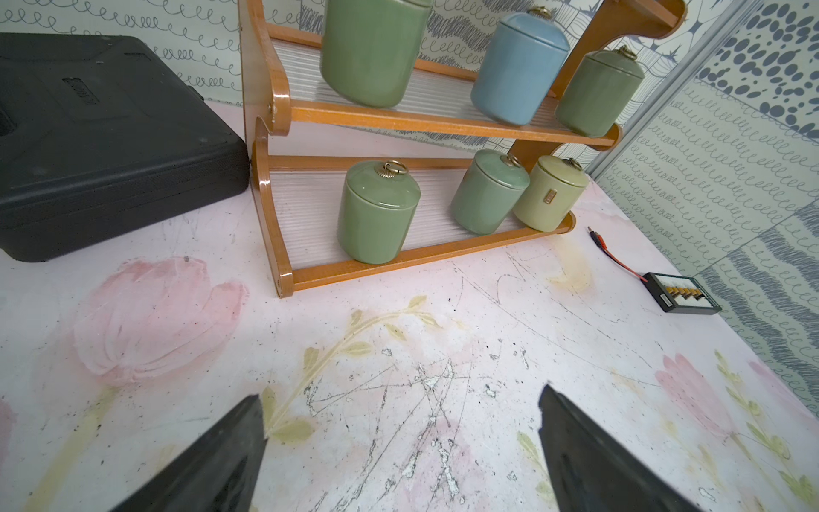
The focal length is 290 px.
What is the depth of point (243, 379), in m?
0.225
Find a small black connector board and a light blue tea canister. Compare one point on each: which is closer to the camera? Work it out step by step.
Small black connector board: pixel (678, 292), depth ≈ 50.6 cm
Light blue tea canister: pixel (527, 52), depth ≈ 26.6 cm
Depths: 26.6 < 50.6
Closer to the camera: light blue tea canister
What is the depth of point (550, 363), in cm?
33.7
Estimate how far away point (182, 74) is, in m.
0.421
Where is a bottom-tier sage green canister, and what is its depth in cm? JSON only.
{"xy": [559, 178], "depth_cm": 41.0}
